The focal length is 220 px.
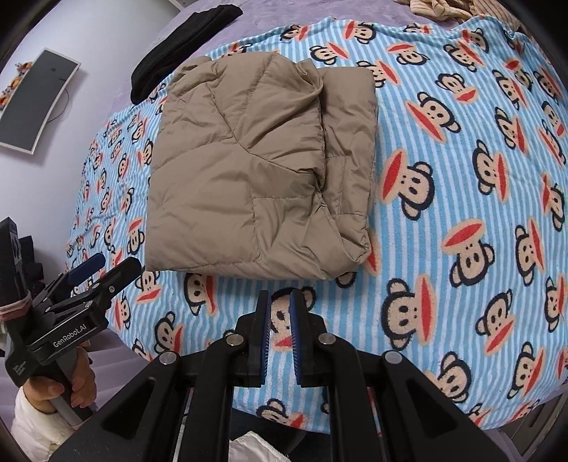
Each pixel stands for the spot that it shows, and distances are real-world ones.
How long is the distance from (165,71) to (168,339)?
74.7 cm

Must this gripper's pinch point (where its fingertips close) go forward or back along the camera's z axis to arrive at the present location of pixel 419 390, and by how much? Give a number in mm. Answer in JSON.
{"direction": "back", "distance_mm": 82}

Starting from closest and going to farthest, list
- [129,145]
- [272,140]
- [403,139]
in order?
[272,140]
[403,139]
[129,145]

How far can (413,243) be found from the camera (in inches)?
8.51

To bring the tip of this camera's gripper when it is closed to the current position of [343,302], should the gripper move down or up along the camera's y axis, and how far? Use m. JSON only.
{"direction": "down", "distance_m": 0.031}

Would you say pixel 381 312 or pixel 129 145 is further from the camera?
pixel 129 145

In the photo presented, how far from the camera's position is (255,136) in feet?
0.630

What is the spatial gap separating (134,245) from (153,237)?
0.234m

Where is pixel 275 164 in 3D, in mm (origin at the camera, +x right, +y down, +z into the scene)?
(-4, -70, 186)

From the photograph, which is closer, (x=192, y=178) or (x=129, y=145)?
(x=192, y=178)

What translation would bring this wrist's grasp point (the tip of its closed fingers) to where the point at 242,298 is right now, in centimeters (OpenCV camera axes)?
(-5.0, 3.6, 14.8)

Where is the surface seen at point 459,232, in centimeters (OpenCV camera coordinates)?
(21.4, -1.3, 19.5)

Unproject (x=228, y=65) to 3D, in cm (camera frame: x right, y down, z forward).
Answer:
(-6.4, -22.1, 20.1)

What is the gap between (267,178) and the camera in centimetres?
18.9

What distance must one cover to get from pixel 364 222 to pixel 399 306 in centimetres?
11.8

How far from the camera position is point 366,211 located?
17.3cm

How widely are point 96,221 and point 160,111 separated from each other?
1.249 ft

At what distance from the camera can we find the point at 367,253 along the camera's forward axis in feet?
0.533

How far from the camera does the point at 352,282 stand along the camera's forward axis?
0.780 ft

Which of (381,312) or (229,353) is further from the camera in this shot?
(381,312)

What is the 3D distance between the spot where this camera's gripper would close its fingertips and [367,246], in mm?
85

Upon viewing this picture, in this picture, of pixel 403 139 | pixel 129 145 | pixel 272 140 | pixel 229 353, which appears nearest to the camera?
pixel 229 353

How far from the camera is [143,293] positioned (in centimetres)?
35.5

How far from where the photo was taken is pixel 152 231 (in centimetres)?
22.2

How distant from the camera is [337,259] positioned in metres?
0.160

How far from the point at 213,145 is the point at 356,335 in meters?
0.259

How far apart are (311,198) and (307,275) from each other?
0.067 m
